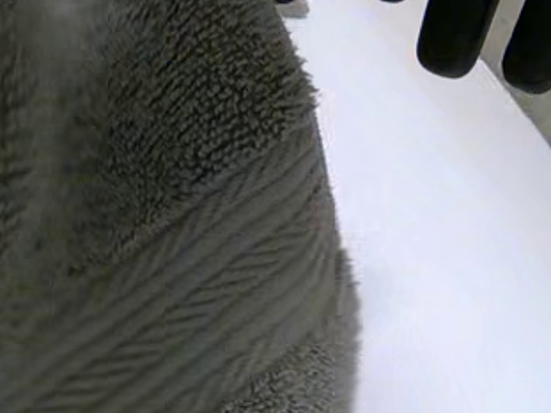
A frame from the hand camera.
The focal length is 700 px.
As far as I can tell, point [427, 344] is 14 inches from the camera.
Point [399, 130] lies at roughly 18 inches from the camera.
Point [381, 215] is at a depth of 15 inches.
In this image, the depth of point [353, 96] is roughly 18 inches.
As far as I can tell, point [355, 181] is 15 inches from the camera.
Of point [390, 27] and point [454, 160], the one in front from the camera's view is point [454, 160].
